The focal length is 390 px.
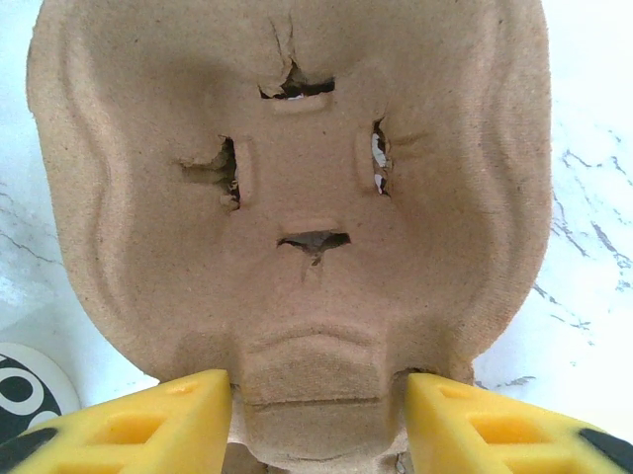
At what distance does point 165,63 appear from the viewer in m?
0.091

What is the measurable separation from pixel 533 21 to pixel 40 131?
0.329 feet

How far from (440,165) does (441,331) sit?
38mm

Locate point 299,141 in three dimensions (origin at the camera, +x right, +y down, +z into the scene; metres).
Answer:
(-0.005, -0.030, 0.120)

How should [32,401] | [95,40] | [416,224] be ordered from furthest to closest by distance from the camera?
[32,401] > [416,224] > [95,40]

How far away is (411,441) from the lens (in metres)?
0.088

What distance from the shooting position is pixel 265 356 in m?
0.085

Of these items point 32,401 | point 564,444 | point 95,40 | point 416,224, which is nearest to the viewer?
point 564,444

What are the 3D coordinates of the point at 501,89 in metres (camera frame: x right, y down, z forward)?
(0.037, -0.030, 0.077)

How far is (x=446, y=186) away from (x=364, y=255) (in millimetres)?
31

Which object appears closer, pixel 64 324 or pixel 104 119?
pixel 104 119

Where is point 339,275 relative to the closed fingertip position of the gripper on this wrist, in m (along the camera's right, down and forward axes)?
(0.005, -0.027, 0.008)

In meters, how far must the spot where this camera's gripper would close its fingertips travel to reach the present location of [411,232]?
0.049

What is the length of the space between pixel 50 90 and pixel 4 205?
98mm

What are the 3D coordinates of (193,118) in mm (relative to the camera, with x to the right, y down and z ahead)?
(-33, -33, 103)

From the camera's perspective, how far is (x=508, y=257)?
0.266 ft

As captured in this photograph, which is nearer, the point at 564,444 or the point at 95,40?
the point at 564,444

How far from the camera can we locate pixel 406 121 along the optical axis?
0.337ft

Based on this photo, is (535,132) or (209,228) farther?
(209,228)

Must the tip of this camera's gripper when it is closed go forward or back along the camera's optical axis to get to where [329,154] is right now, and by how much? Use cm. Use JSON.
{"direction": "forward", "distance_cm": 2.8}

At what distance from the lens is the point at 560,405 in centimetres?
14.5

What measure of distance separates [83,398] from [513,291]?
16.4cm

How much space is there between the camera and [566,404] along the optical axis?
0.476 feet

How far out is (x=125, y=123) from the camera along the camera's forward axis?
85 millimetres

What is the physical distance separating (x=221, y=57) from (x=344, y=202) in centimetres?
5.3

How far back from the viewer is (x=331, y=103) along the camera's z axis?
11.9 centimetres

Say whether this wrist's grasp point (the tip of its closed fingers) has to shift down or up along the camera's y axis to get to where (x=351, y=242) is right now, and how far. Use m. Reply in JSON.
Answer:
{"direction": "up", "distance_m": 0.035}
